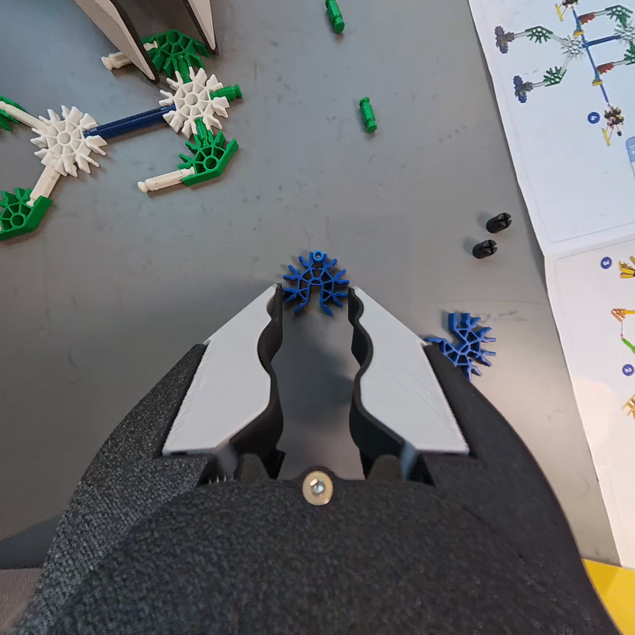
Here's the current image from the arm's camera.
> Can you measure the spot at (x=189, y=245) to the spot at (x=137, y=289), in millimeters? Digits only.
40
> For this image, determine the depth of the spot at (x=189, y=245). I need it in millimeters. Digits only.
157
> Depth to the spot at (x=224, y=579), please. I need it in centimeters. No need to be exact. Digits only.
4
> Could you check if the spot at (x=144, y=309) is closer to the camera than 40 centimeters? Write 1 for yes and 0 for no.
1
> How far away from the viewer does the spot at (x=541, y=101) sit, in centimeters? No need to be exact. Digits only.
16
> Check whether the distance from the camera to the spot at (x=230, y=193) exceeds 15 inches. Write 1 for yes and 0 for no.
0
